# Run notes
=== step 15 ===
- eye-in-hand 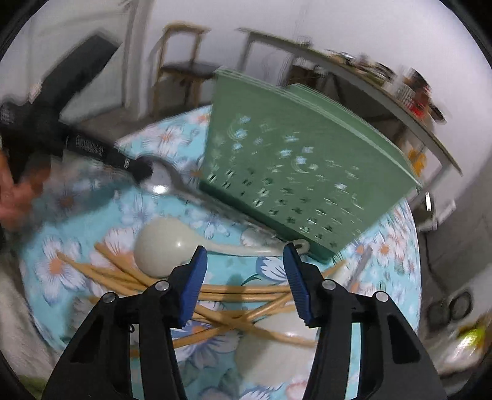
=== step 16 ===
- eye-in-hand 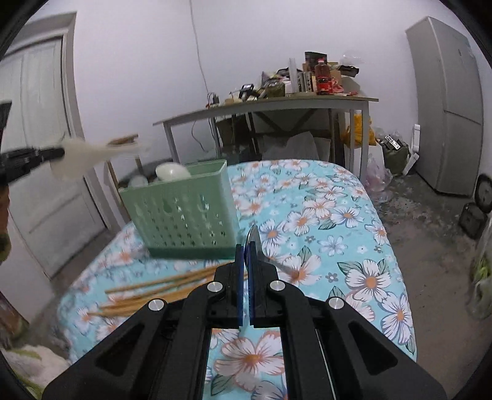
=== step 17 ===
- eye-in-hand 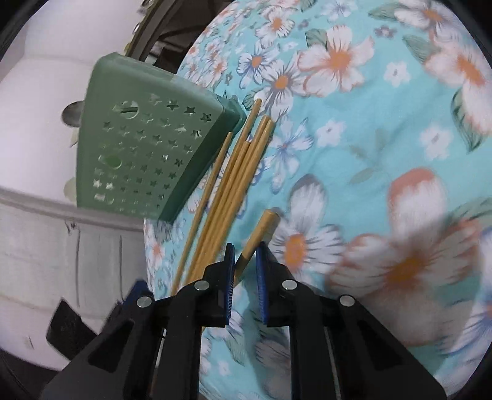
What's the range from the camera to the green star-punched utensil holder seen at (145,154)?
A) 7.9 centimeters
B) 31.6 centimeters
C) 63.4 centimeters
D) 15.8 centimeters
D) 15.8 centimeters

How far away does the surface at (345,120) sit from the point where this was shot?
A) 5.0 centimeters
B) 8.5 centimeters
B) 8.5 centimeters

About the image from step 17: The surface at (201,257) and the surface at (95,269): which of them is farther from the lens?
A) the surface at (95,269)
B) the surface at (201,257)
A) the surface at (95,269)

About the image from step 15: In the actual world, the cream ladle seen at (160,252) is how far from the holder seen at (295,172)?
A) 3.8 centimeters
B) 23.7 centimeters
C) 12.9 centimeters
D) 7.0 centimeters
C) 12.9 centimeters

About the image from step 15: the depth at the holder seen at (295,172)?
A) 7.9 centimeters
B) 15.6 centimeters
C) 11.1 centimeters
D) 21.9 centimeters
B) 15.6 centimeters

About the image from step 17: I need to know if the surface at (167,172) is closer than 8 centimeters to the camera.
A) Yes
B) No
B) No

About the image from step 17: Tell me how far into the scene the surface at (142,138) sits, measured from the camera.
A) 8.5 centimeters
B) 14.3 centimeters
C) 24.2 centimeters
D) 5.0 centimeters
B) 14.3 centimeters

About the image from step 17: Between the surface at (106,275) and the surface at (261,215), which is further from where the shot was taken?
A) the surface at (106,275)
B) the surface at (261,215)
A) the surface at (106,275)

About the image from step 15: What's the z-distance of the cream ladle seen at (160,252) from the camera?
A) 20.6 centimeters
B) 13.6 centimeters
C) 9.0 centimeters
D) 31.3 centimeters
B) 13.6 centimeters

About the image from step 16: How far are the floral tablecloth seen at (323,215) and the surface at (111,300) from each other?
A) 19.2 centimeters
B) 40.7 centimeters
B) 40.7 centimeters

